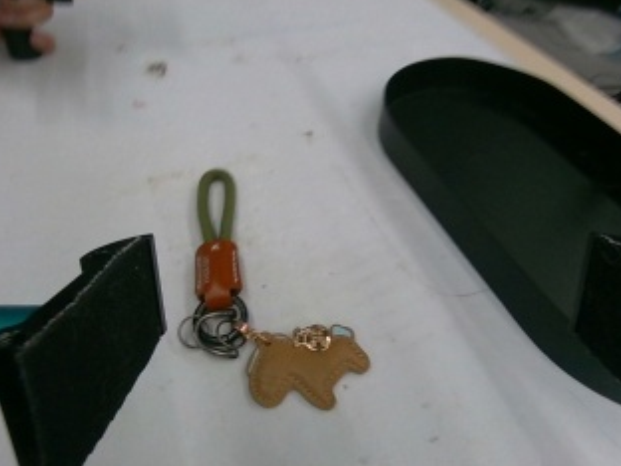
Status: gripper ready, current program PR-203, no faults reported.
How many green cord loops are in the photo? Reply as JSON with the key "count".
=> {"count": 1}
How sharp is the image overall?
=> Slightly soft and blurry
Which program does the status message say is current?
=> PR-203
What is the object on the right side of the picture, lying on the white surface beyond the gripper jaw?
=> A dark tray with rounded ends
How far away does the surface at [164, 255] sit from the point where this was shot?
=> 10 inches.
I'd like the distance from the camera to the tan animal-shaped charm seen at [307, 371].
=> 8 inches.
